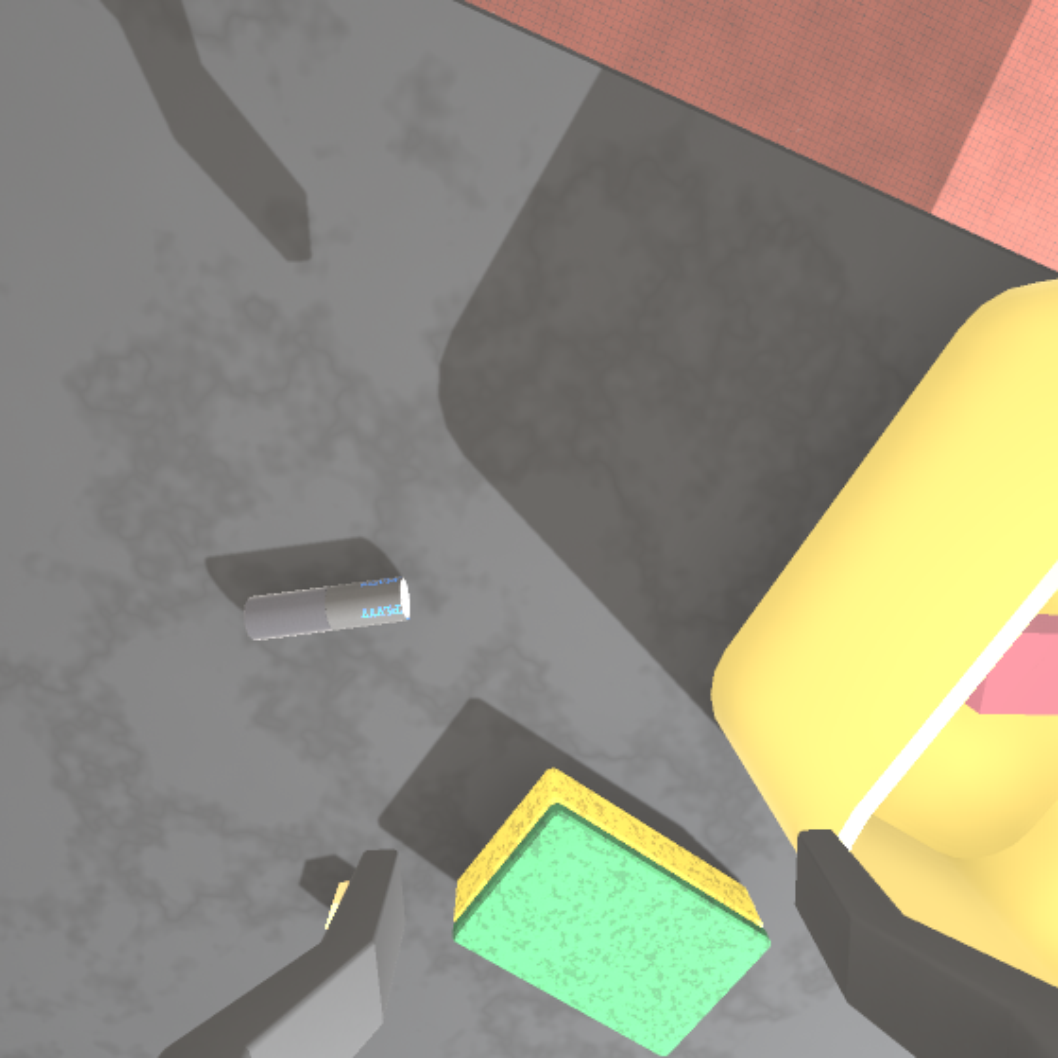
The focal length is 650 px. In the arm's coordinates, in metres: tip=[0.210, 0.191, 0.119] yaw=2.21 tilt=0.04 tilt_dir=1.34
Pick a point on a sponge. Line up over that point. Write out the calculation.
Sponge: at (607, 915)
Going straight down, the gripper lands at: (557, 652)
Gap right in the image: about 0.012 m
Gap up in the image: about -0.085 m
Image right, in the arm's axes = (cos(yaw), sin(yaw)) = (cos(2.21), sin(2.21)) = (-0.597, 0.803)
Image up, in the arm's axes = (-sin(yaw), cos(yaw)) = (-0.803, -0.597)
Move = gap right * image right + gap up * image up = 0.012 * (-0.597, 0.803) + (-0.085) * (-0.803, -0.597) = (0.061, 0.060) m
Target = tip + move = (0.210, 0.191) + (0.061, 0.060) = (0.271, 0.251) m
Length of the move = sqrt(0.061^2 + 0.060^2) = 0.086 m
Lined up before moving (within 0.02 m)? 0.086 >= 0.02, so no
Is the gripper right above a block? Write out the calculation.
Block: at (1023, 673)
Going straight down, the gripper lands at: (557, 652)
Gap right in the image: about 0.149 m
Gap up in the image: about -0.007 m
Image right, in the arm's axes = (cos(yaw), sin(yaw)) = (cos(2.21), sin(2.21)) = (-0.597, 0.803)
Image up, in the arm's axes = (-sin(yaw), cos(yaw)) = (-0.803, -0.597)
Move = gap right * image right + gap up * image up = 0.149 * (-0.597, 0.803) + (-0.007) * (-0.803, -0.597) = (-0.083, 0.124) m
Target = tip + move = (0.210, 0.191) + (-0.083, 0.124) = (0.127, 0.315) m
Length of the move = sqrt((-0.083)^2 + 0.124^2) = 0.149 m
Lined up (within 0.02 m)? 0.149 >= 0.02, so no
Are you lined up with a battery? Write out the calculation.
Battery: at (327, 609)
Going straight down, the gripper lands at: (557, 652)
Gap right in the image: about -0.073 m
Gap up in the image: about 0.024 m
Image right, in the arm's axes = (cos(yaw), sin(yaw)) = (cos(2.21), sin(2.21)) = (-0.597, 0.803)
Image up, in the arm's axes = (-sin(yaw), cos(yaw)) = (-0.803, -0.597)
Move = gap right * image right + gap up * image up = -0.073 * (-0.597, 0.803) + 0.024 * (-0.803, -0.597) = (0.024, -0.073) m
Target = tip + move = (0.210, 0.191) + (0.024, -0.073) = (0.234, 0.118) m
Length of the move = sqrt(0.024^2 + (-0.073)^2) = 0.077 m
Lined up (within 0.02 m)? 0.077 >= 0.02, so no
